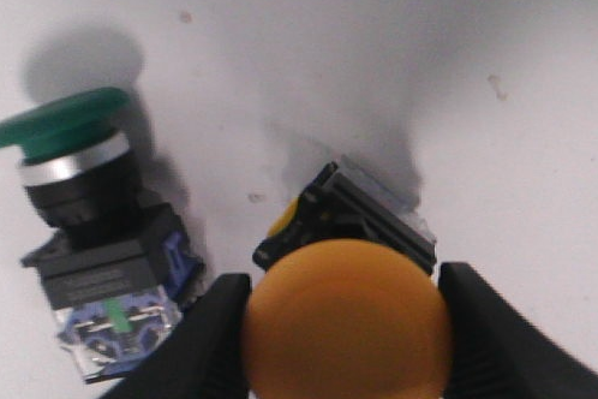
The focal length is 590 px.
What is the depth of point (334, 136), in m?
0.188
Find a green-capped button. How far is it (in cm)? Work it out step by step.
Position in the image: (67, 124)
Edge pixels: (49, 102), (66, 153)
Apparent span = √((66 - 49)² + (153 - 102)²) = 54 px
True span ≈ 1.4 cm
Depth = focal length · true span / apparent span = 590 · 1.4 / 54 = 15.3 cm
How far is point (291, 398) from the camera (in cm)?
9.7
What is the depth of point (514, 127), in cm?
18.4
